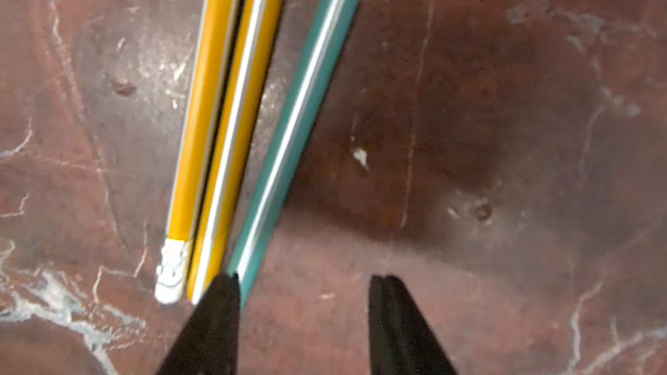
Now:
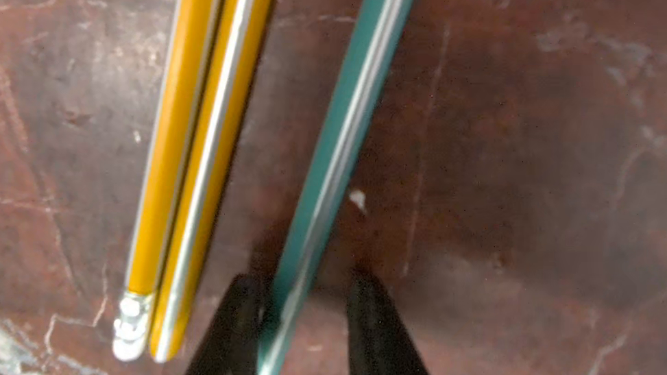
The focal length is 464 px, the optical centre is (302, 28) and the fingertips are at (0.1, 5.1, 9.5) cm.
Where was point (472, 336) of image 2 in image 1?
[465, 283]
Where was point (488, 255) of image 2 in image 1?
[475, 207]
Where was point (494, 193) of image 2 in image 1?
[477, 150]
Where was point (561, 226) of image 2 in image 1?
[537, 179]
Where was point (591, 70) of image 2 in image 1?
[554, 39]
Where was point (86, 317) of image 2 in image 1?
[128, 268]
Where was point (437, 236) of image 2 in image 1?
[429, 189]
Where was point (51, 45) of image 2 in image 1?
[105, 27]
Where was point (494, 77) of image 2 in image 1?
[472, 46]
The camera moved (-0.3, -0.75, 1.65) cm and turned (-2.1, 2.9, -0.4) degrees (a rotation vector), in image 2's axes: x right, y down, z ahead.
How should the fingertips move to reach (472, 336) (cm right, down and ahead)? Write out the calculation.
In image 1: (465, 283)
Lens distortion: small
Corrected for the turn = (465, 283) rotated by (2.1, -2.9, 0.4) degrees = (435, 258)
Parallax in y = 258 − 336 = -78 px
Pixels from centre = 258 − 28 = 230 px
Depth = (focal length × move down − pixels from centre × move ahead) ÷ parallax = (464 × (-0.75) − 230 × 1.65) ÷ (-78) = (-348 − 379.5) ÷ (-78) = -727.5 ÷ (-78) = 9.3 cm
Right of the camera ≈ 3.4 cm
Down from the camera ≈ 5.8 cm
Offset = (right, down, depth) − fingertips = (3.4, 5.8, 9.3) − (0.1, 5.1, 9.5) = (3.3, 0.7, -0.2) cm
Between the fingers? maybe
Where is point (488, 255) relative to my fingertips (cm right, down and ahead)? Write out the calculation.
In image 1: (475, 207)
Lens distortion: small
Corrected for the turn = (475, 207) rotated by (2.1, -2.9, 0.4) degrees = (445, 186)
Parallax in y = 186 − 255 = -69 px
Pixels from centre = 186 − 28 = 158 px
Depth = (focal length × move down − pixels from centre × move ahead) ÷ parallax = (464 × (-0.75) − 158 × 1.65) ÷ (-69) = (-348 − 260.7) ÷ (-69) = -608.7 ÷ (-69) = 8.8 cm
Right of the camera ≈ 3.6 cm
Down from the camera ≈ 4.0 cm
Offset = (right, down, depth) − fingertips = (3.6, 4.0, 8.8) − (0.1, 5.1, 9.5) = (3.5, -1.1, -0.7) cm
Between the fingers? maybe
